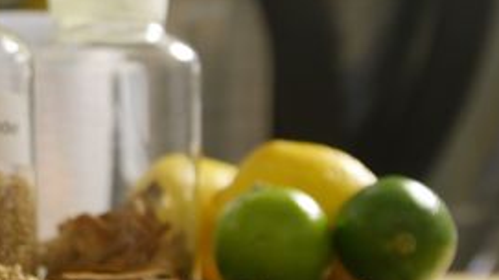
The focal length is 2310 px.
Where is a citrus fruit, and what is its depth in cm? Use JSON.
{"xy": [293, 174], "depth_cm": 107.0}
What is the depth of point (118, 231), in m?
1.046
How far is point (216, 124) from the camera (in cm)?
137.1
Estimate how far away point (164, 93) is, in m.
1.091
